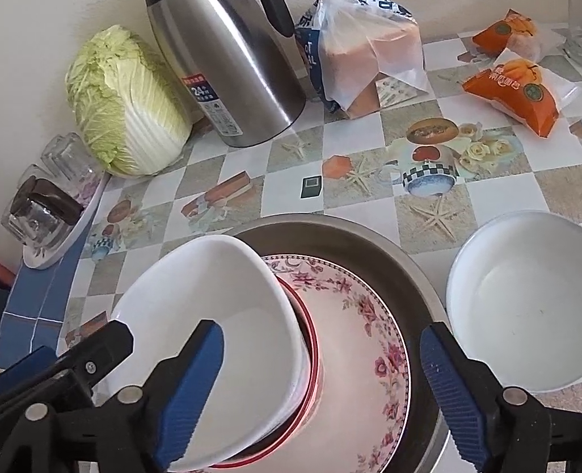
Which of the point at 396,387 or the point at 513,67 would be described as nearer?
the point at 396,387

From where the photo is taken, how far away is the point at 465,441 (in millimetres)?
65

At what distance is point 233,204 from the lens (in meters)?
0.376

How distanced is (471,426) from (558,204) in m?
0.253

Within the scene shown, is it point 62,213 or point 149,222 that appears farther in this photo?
point 62,213

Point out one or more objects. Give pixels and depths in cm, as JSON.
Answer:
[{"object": "steel basin", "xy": [420, 286], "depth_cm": 19.2}, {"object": "white bowl", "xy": [222, 292], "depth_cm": 18.4}, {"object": "floral plate", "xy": [363, 332], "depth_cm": 21.3}]

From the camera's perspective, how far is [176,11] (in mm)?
290

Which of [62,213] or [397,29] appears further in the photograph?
[62,213]

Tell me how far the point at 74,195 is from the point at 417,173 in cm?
57.6

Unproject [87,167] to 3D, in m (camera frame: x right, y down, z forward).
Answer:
(-0.381, -0.124, 0.559)

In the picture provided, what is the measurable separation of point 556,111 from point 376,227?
21.9cm

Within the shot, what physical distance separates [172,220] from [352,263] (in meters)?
0.265

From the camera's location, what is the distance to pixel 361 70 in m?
0.303

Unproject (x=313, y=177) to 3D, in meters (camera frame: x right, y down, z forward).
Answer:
(0.023, -0.060, 0.349)

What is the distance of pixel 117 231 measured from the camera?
45.2 cm

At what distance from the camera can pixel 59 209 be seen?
0.467 metres

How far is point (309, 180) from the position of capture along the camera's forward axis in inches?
13.75

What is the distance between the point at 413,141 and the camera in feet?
1.051
